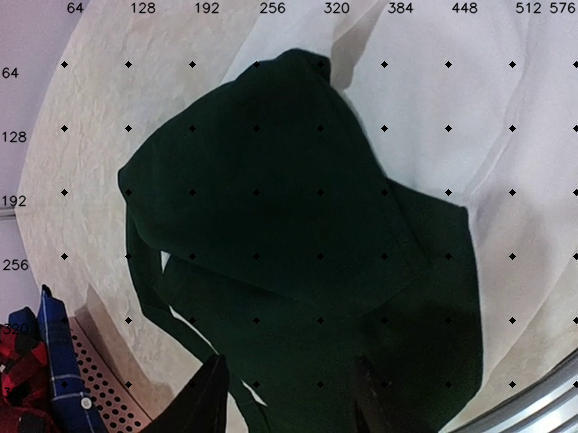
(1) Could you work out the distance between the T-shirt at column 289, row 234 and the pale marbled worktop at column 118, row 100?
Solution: about 26.3 centimetres
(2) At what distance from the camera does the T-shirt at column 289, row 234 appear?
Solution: about 19.8 centimetres
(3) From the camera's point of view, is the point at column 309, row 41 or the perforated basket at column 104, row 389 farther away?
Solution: the perforated basket at column 104, row 389
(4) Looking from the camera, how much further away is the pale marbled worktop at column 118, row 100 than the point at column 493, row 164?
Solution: about 15.2 centimetres
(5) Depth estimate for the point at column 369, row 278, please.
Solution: about 17.4 centimetres
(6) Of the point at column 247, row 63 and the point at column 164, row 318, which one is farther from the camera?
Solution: the point at column 164, row 318
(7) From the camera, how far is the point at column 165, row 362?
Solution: about 29.4 centimetres
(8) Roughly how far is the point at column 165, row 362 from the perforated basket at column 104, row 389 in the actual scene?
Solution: about 14.3 centimetres
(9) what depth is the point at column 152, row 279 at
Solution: about 26.9 centimetres
